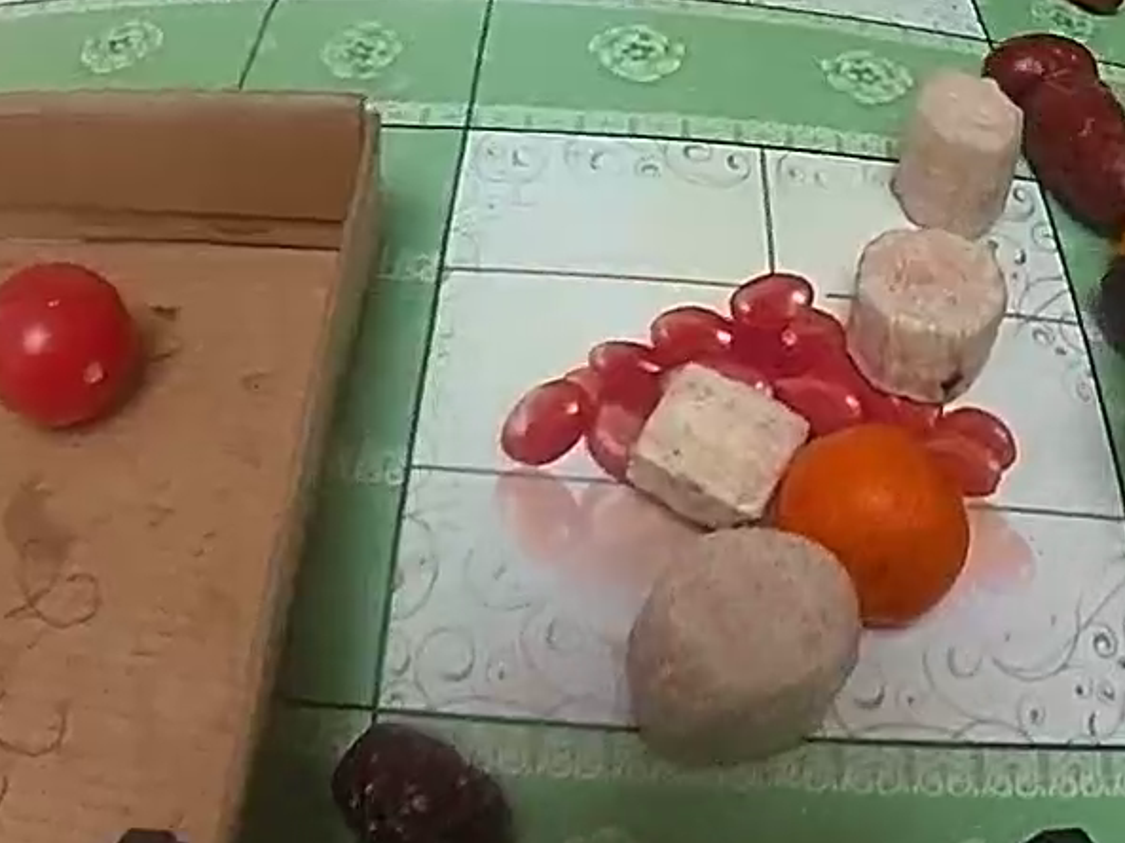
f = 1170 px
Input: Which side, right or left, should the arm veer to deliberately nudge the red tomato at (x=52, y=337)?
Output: left
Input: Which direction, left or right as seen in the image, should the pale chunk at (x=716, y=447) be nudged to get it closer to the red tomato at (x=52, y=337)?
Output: left
